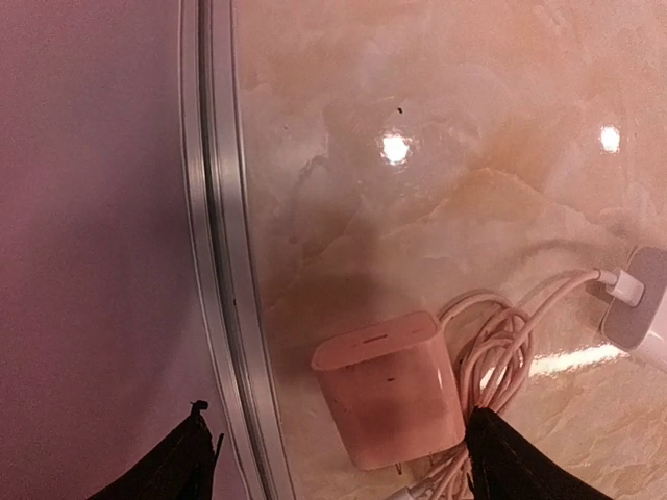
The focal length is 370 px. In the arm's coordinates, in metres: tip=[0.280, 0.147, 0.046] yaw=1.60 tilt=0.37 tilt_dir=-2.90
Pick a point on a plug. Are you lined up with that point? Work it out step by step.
Plug: at (636, 328)
Spot straight below the gripper: (341, 412)
Gap right in the image ≈ 0.110 m
Gap up in the image ≈ 0.019 m
Image right, in the arm's axes = (cos(yaw), sin(yaw)) = (cos(1.60), sin(1.60)) = (-0.029, 1.000)
Image up, in the arm's axes = (-sin(yaw), cos(yaw)) = (-1.000, -0.029)
Move = gap right × image right + gap up × image up = 0.110 × (-0.029, 1.000) + 0.019 × (-1.000, -0.029) = (-0.022, 0.109) m
Target = tip + move = (0.280, 0.147) + (-0.022, 0.109) = (0.258, 0.256) m
Length of the move = √((-0.022)² + 0.109²) = 0.111 m
Lined up (within 0.02 m)? 0.111 ≥ 0.02, so no
